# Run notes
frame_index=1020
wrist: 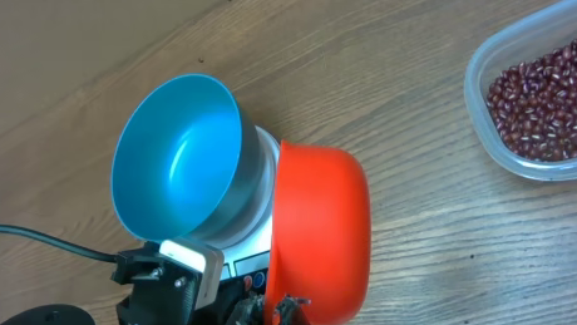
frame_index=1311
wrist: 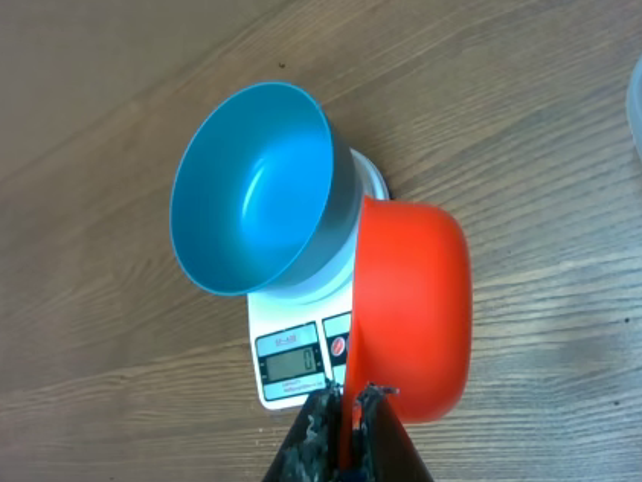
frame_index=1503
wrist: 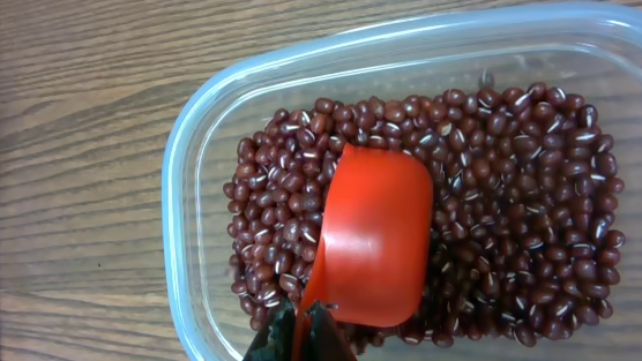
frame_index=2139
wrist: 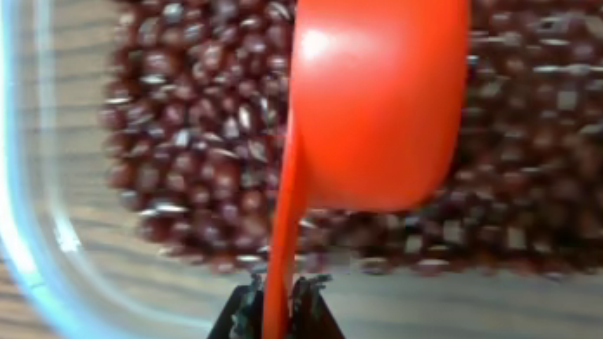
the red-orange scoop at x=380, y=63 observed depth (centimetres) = 8.7
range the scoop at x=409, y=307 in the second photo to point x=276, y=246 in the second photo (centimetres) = 33.0
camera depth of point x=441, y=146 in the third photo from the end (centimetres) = 40.3
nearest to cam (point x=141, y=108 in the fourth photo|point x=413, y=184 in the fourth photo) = point x=413, y=184 in the fourth photo
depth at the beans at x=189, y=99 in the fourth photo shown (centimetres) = 13.0
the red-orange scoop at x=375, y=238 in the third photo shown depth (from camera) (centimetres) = 10.7
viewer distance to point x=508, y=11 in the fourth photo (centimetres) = 12.2
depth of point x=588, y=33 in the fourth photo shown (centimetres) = 11.8
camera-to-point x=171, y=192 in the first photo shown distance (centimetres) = 45.2
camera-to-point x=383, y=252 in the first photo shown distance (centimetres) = 36.3
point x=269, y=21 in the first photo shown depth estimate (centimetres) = 52.5
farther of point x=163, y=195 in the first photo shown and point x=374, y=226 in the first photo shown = point x=163, y=195 in the first photo shown
